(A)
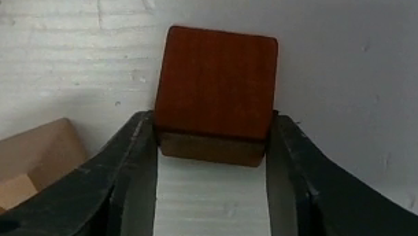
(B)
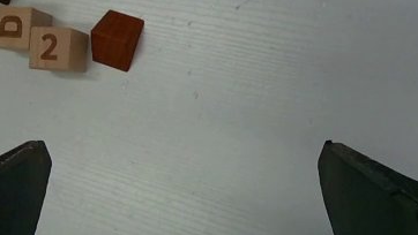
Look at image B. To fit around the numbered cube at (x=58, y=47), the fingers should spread 4 cm.
